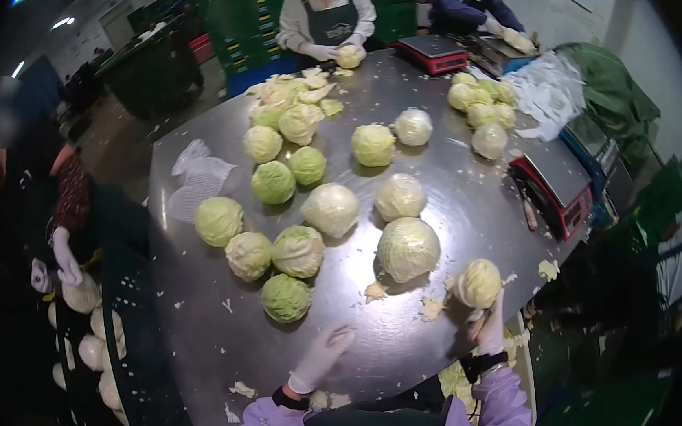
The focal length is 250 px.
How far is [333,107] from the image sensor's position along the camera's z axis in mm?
890

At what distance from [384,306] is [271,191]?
409 millimetres

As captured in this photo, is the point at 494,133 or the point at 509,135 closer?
the point at 494,133

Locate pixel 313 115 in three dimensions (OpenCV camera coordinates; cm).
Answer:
(-8.9, -31.6, 76.5)

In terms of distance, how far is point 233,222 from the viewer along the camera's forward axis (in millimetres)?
616

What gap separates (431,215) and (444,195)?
3.21 inches

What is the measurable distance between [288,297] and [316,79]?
89.9 cm

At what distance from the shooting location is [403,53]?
1.037 meters

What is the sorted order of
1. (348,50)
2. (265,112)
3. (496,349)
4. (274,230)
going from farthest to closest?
(348,50) → (265,112) → (274,230) → (496,349)

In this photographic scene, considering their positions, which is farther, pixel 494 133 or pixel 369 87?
pixel 369 87

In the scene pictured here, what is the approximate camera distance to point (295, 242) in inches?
20.72

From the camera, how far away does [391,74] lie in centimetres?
100.8

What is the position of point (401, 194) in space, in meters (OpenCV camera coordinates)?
(0.141, -0.043, 0.569)

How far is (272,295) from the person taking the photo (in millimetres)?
497

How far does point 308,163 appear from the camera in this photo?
2.189ft

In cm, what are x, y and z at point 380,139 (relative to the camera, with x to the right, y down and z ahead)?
(10.8, -20.3, 66.2)

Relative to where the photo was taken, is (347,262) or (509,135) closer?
(347,262)

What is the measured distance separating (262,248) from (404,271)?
0.323 metres

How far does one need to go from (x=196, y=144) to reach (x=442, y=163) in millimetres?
918

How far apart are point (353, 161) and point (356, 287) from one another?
0.382 metres

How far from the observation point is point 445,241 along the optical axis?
2.094ft

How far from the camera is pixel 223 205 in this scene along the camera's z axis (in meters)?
0.600

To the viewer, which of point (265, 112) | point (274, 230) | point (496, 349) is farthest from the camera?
point (265, 112)
